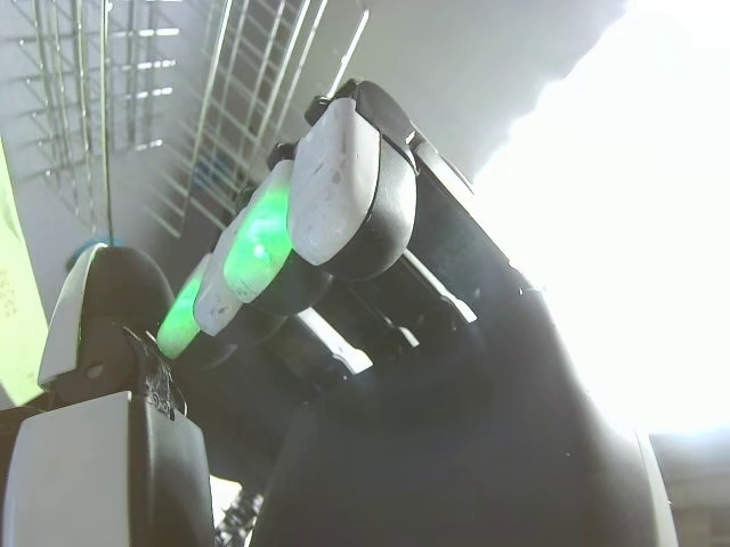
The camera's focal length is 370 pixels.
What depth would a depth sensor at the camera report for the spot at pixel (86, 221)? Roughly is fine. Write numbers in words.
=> Thirty-seven centimetres.
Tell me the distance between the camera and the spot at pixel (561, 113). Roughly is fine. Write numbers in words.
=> Thirty-six centimetres.
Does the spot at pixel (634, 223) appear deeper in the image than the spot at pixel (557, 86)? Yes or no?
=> Yes.
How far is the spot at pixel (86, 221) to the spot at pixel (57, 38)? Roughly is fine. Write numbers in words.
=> Nineteen centimetres.
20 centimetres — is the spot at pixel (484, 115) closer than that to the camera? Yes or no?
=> No.
